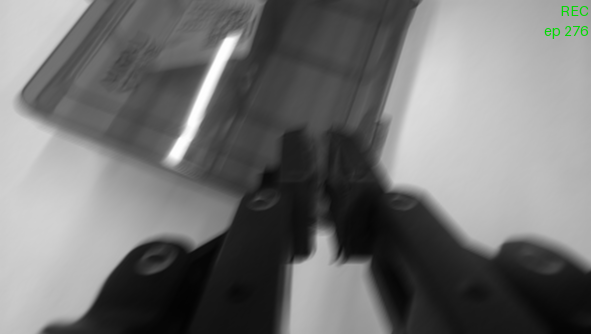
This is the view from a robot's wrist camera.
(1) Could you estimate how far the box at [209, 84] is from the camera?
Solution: About 172 mm from the camera.
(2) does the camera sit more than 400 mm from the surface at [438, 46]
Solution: nope
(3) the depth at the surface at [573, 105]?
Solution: Roughly 189 mm.
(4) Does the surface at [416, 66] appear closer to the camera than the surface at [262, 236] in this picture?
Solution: nope
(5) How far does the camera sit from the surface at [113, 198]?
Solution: 150 mm.
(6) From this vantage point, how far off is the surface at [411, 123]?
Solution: I'd say 176 mm.
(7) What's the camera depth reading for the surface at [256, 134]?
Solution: About 166 mm from the camera.
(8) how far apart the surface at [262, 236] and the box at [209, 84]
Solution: The distance is about 131 mm.
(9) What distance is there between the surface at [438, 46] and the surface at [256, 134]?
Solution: About 134 mm, straight-line.
